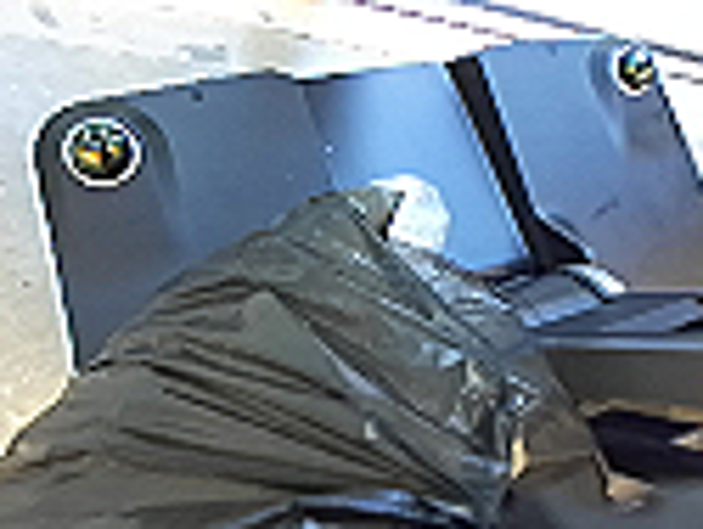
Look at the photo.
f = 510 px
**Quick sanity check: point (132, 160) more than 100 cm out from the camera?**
nope

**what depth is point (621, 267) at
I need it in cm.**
51 cm

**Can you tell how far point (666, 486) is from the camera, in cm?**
23 cm

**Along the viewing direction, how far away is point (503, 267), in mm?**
498 mm

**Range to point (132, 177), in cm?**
40 cm

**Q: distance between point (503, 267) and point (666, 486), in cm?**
29 cm

